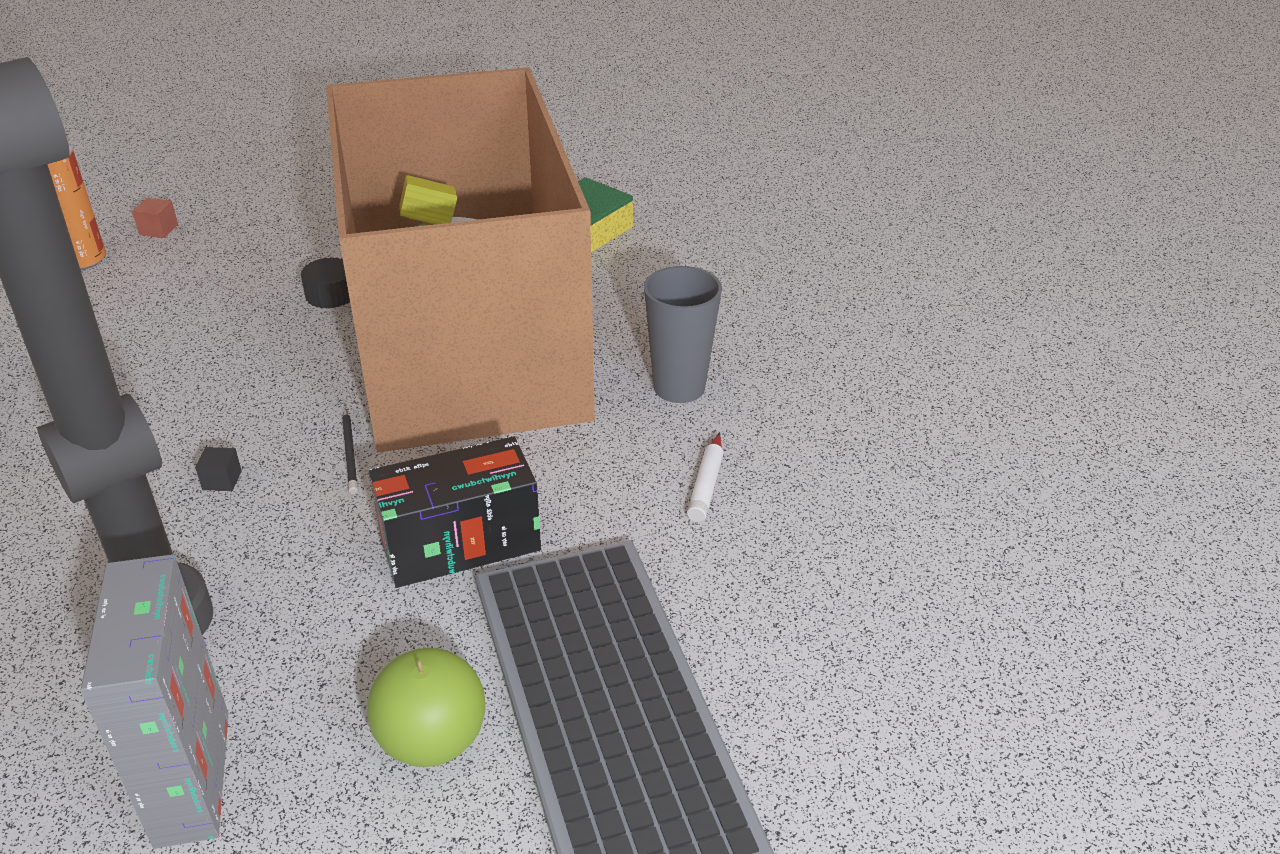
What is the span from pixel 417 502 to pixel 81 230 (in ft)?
2.054

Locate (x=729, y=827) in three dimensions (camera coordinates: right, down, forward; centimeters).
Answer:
(5.7, 25.6, 75.7)

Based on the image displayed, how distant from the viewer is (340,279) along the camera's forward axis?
4.047ft

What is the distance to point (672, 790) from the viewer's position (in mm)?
781

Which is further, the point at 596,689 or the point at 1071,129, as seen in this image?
the point at 1071,129

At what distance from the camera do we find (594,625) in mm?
888

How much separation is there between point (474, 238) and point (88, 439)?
1.095 feet

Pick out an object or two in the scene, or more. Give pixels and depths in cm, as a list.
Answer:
- box [456, 510]: 91.0 cm
- block [427, 201]: 112.7 cm

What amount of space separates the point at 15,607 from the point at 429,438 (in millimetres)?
355

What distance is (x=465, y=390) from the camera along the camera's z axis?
3.428 ft

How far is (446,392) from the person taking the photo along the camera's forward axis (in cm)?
104.1

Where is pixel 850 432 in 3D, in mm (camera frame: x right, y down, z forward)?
(194, 5, 1092)

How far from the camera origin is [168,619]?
70.7 cm

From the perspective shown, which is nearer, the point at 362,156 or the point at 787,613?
the point at 787,613

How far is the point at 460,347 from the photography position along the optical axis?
1.015m

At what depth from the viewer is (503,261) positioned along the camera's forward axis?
97.3 cm

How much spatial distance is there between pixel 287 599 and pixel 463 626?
5.64 inches

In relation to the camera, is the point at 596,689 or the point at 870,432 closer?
the point at 596,689
